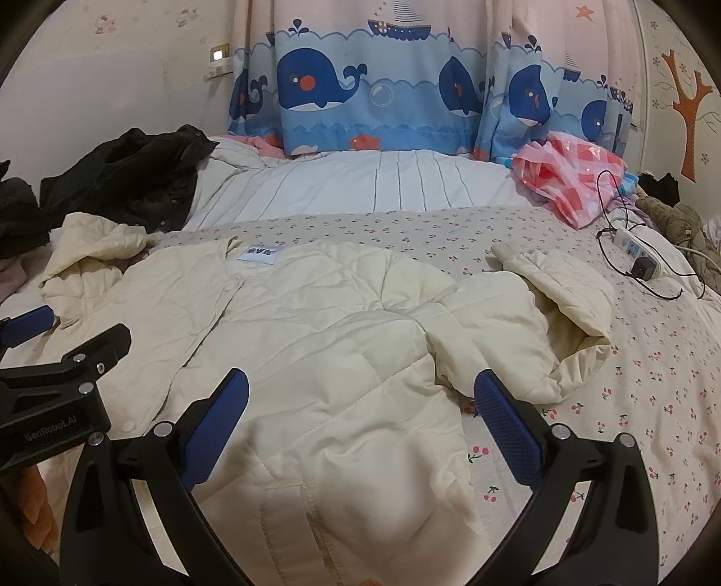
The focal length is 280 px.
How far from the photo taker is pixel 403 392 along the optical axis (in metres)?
0.194

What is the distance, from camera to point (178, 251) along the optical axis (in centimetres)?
41.5

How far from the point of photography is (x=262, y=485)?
13.3cm

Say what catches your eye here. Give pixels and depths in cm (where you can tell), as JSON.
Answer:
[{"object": "pink checked bag", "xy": [572, 176], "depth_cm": 50.5}, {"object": "bed sheet", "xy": [631, 406]}]

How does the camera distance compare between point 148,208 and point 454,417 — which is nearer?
point 454,417

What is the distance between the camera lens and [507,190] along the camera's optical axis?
60.3 cm

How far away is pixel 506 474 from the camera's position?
6.46 inches

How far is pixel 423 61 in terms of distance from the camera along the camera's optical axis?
66.7 cm

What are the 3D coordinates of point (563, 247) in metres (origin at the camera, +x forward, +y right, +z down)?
(0.418, 0.385, -0.089)

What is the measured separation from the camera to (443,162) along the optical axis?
677mm

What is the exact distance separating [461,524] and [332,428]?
0.109 metres

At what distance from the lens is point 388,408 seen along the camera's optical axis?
0.593 ft

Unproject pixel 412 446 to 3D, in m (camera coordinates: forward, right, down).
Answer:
(0.170, 0.037, 0.106)

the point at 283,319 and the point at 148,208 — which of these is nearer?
the point at 283,319

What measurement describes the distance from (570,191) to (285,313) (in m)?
0.681

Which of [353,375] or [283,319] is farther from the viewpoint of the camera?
[283,319]

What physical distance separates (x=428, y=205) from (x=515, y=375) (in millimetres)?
472

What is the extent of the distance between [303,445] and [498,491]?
0.153m
